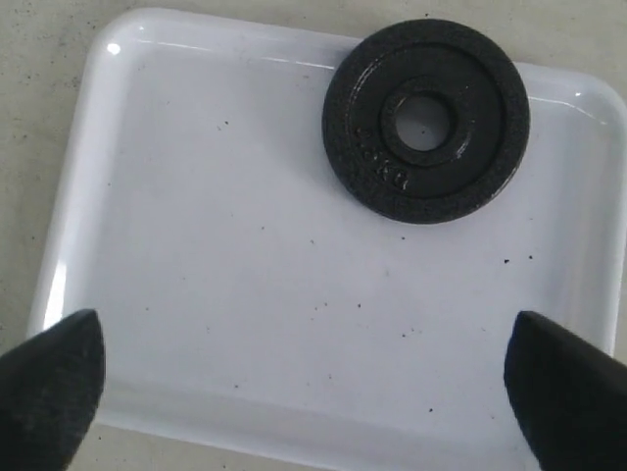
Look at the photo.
(1) Can you tell how far the surface at column 535, row 84 is from the camera (inches)? Reply in plain English.
Solution: The camera depth at the surface at column 535, row 84 is 9.0 inches.
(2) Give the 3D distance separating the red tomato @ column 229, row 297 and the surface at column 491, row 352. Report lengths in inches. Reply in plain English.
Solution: This image doesn't seem to have a red tomato in it.
(3) Point to a white tray.
Solution: column 246, row 246
(4) Measure how far the surface at column 406, row 97 and the surface at column 204, row 135 are from each other. Report lengths in inches. Reply in plain English.
Solution: Measured point to point, the surface at column 406, row 97 and the surface at column 204, row 135 are 3.9 inches apart.
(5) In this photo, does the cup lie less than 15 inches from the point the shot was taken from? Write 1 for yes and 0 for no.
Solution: This photo doesn't show any cup.
